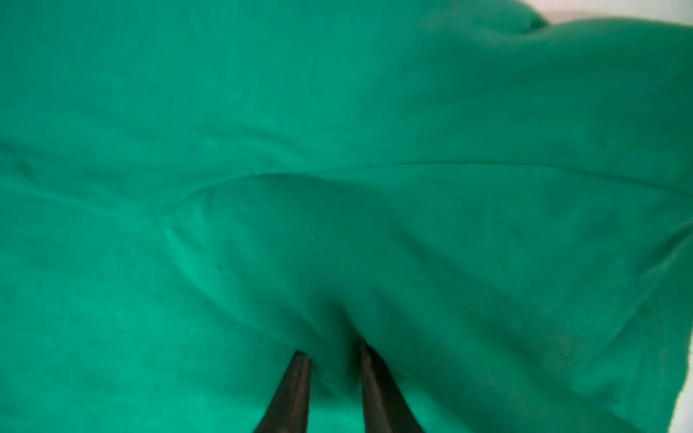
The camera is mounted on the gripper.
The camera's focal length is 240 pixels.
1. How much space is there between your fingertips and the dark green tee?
71 mm
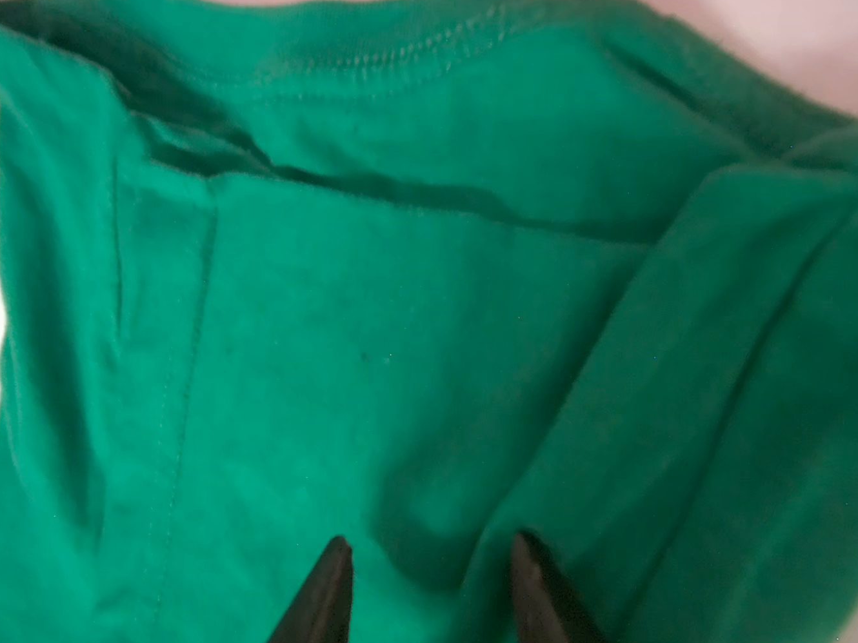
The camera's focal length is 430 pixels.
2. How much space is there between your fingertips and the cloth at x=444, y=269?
60 mm
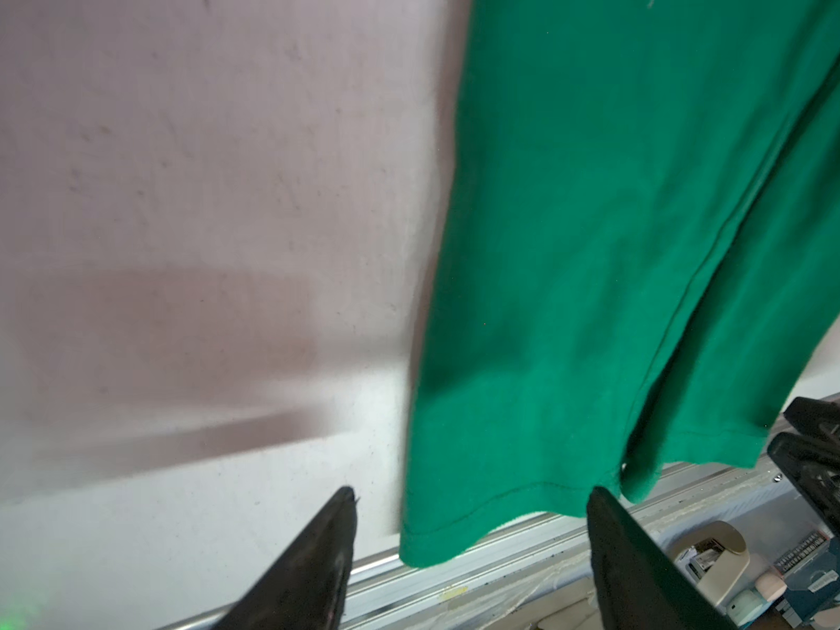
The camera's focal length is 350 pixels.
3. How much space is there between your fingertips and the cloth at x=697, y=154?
112 mm
